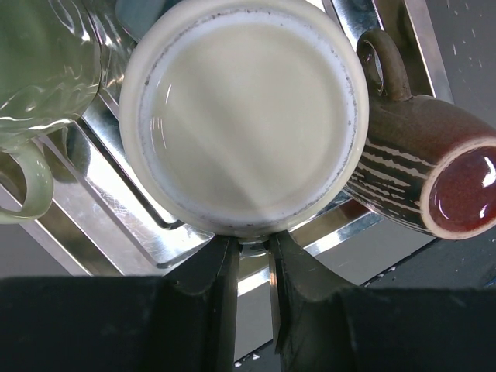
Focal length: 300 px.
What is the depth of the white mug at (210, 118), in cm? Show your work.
Real span: about 7.9 cm
Edge pixels: (119, 118), (367, 118)
Span in the image = 367 - 119 = 248 px
Depth = focal length * real span / span in the image = 300 * 7.9 / 248 = 9.6 cm
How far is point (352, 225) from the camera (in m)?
0.21
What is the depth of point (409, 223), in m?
0.12
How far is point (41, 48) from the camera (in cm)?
10.7
